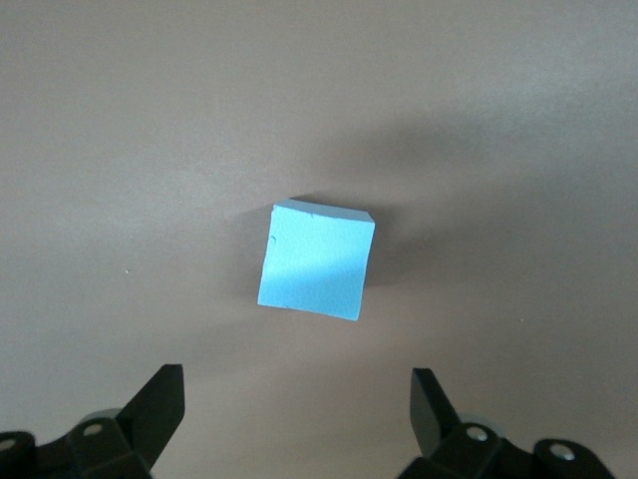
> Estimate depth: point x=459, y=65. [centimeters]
25.4 centimeters
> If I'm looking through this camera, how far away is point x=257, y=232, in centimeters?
27.5 centimeters
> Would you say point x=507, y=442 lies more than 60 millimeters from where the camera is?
Yes
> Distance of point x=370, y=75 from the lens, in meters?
0.256 meters
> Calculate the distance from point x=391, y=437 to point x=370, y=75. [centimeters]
26.9 centimeters
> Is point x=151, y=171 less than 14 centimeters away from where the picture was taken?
No
